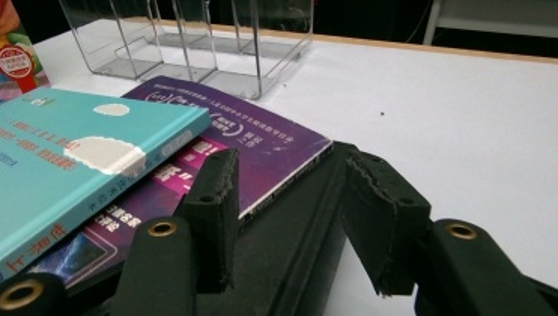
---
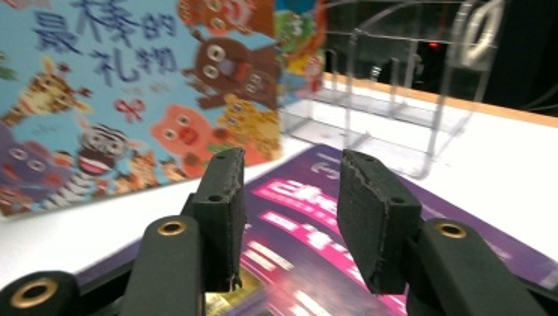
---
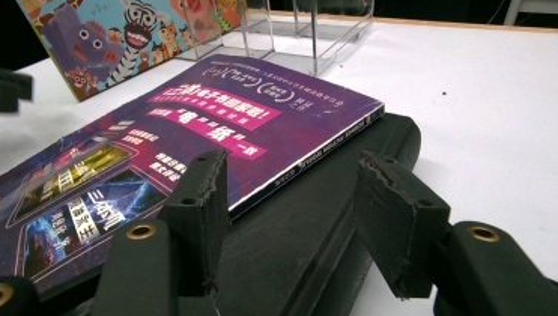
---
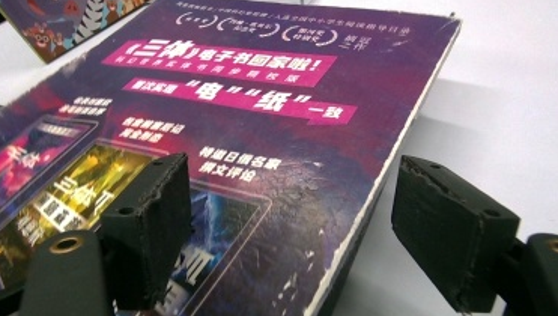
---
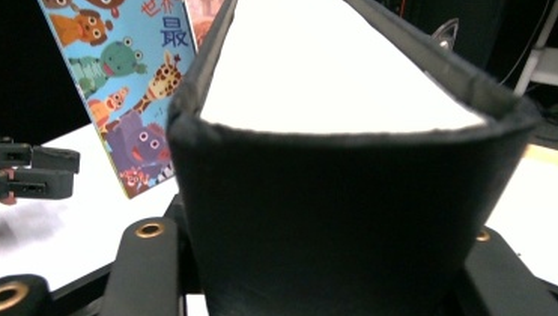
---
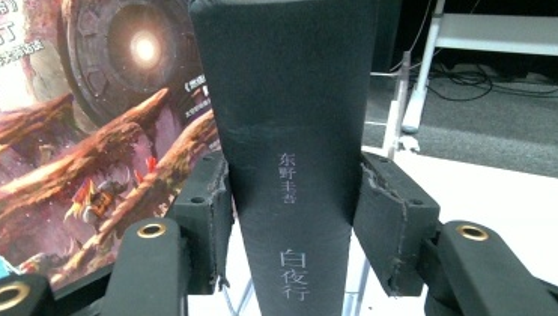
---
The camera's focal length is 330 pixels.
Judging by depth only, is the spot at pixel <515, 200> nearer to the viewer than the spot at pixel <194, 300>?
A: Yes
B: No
B
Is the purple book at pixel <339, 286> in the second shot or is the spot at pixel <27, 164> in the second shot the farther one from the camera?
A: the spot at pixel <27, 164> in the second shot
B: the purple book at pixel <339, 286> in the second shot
A
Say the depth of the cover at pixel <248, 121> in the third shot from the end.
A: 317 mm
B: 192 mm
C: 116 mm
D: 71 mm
C
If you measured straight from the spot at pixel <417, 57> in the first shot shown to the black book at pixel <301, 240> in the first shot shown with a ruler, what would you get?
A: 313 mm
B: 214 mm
A
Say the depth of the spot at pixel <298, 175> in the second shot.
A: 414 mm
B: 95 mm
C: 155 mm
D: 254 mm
D
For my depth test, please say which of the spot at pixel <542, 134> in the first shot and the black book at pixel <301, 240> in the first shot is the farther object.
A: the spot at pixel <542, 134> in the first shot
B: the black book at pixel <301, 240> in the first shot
A
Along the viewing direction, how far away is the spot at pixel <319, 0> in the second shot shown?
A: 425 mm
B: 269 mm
A
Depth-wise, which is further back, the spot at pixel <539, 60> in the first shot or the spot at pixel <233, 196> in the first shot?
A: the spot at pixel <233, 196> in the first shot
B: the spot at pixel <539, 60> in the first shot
B
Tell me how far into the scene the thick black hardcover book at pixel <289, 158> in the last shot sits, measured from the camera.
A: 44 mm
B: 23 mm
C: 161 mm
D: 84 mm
D
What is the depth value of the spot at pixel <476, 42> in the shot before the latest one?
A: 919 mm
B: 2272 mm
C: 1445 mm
C
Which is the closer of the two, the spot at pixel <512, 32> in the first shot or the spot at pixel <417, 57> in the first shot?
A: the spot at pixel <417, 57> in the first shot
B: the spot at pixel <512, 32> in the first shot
A
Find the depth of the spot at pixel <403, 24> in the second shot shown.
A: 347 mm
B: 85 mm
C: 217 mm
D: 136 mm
A
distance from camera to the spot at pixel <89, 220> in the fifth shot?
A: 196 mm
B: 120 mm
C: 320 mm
C
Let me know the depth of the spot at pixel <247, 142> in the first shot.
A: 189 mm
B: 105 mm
A
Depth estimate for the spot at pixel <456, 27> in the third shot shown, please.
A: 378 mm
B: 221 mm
A
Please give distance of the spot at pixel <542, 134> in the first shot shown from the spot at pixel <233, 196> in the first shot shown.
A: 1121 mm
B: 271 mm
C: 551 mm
B
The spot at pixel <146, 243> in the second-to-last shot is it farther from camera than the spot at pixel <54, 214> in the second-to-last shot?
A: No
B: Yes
A
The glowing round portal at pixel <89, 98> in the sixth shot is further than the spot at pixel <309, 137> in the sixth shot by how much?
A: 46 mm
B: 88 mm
B
